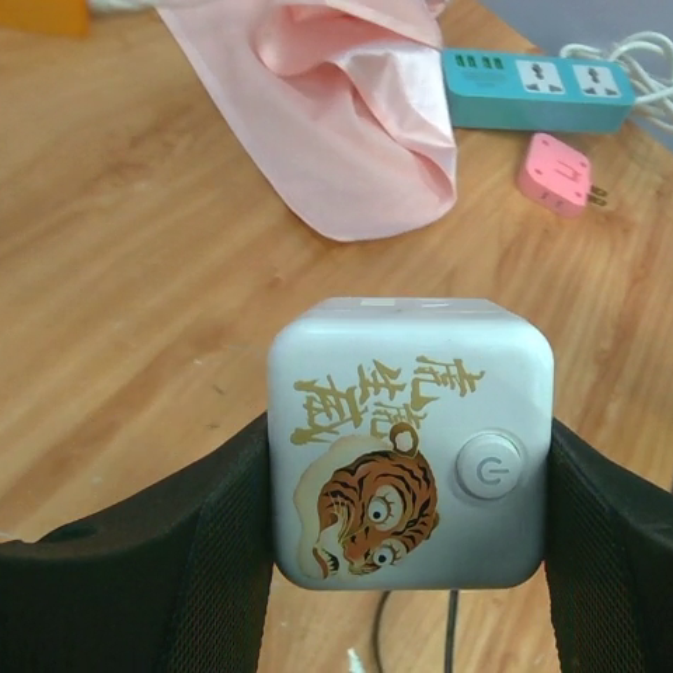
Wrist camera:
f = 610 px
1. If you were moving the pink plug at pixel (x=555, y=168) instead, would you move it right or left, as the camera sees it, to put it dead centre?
left
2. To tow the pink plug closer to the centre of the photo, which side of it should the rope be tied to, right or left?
left
